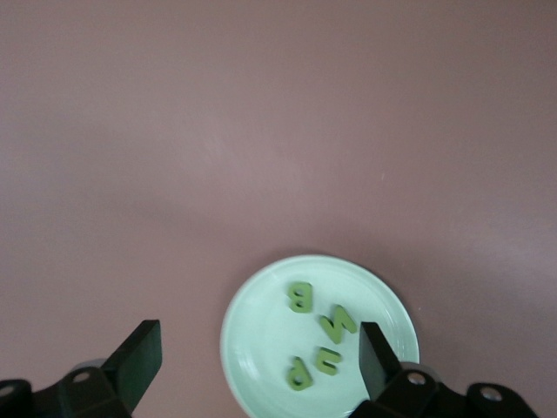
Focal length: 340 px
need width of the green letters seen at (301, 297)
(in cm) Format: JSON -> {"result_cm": 2.5}
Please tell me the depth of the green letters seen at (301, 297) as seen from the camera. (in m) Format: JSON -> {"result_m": 0.362}
